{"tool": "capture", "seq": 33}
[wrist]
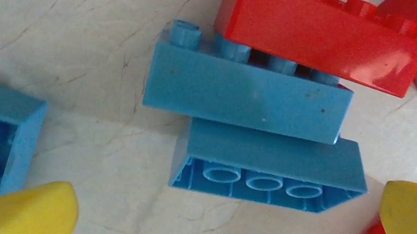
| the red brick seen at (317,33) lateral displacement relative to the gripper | 26 mm right |
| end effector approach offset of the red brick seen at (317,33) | 19 mm |
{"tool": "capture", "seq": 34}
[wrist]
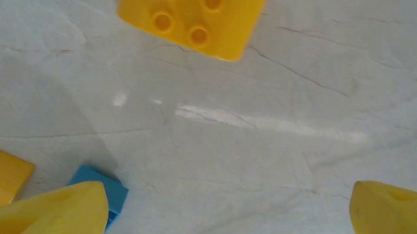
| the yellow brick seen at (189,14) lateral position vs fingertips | 16 mm left |
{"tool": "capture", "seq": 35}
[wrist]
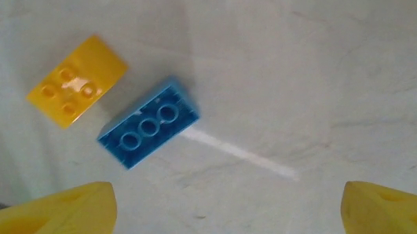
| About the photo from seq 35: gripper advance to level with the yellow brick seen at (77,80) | 104 mm |
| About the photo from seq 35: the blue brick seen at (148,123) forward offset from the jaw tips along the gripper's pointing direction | 107 mm |
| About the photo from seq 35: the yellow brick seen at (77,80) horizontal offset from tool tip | 93 mm left |
